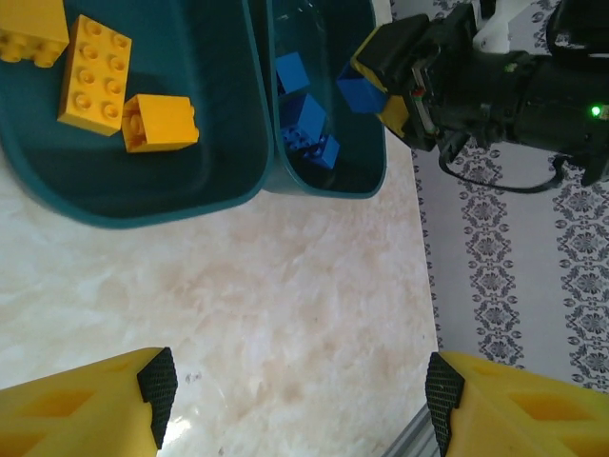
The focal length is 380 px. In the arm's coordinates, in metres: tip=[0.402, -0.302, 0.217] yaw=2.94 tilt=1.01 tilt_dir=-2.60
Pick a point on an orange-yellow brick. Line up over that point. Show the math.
Orange-yellow brick: pixel (91, 102)
Where the gripper would land: (51, 321)
Error right in the picture ≈ 0.001 m
Error up in the picture ≈ 0.131 m
Picture right, in the arm's axes = (cos(yaw), sin(yaw)) = (cos(2.94), sin(2.94)) = (-0.980, 0.200)
Picture up, in the arm's axes = (-sin(yaw), cos(yaw)) = (-0.200, -0.980)
Move = error right * picture right + error up * picture up = 0.001 * (-0.980, 0.200) + 0.131 * (-0.200, -0.980) = (-0.027, -0.128) m
Goal = tip + move = (0.402, -0.302) + (-0.027, -0.128) = (0.375, -0.430) m
Distance to move = sqrt((-0.027)^2 + (-0.128)^2) = 0.131 m
Lined up before moving (within 0.02 m)? 0.131 >= 0.02, so no
